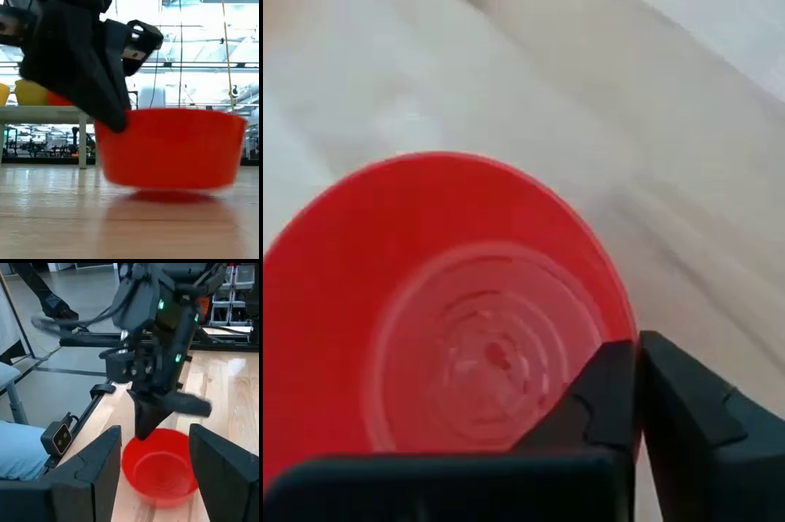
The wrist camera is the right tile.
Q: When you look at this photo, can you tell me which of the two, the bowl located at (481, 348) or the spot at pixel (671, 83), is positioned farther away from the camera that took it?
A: The spot at pixel (671, 83)
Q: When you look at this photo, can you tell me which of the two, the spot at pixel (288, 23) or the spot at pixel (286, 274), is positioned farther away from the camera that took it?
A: The spot at pixel (288, 23)
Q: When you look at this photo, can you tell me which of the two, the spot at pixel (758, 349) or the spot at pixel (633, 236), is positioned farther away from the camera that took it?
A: The spot at pixel (633, 236)
